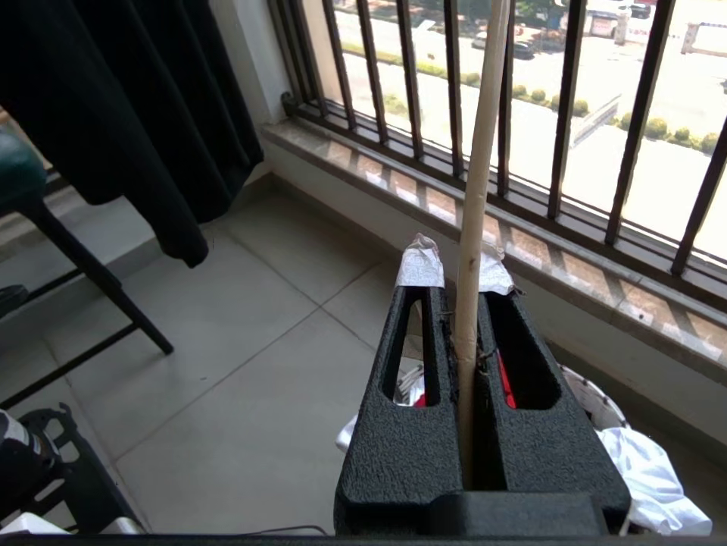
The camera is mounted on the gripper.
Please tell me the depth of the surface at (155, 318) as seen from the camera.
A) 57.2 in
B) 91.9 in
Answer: A
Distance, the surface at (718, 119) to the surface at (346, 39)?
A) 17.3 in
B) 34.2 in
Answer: B
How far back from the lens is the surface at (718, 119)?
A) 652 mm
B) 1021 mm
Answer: A
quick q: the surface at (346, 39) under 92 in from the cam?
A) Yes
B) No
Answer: A
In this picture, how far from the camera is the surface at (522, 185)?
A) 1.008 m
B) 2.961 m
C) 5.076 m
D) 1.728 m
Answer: A
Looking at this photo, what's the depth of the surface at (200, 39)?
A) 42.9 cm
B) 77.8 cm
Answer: B
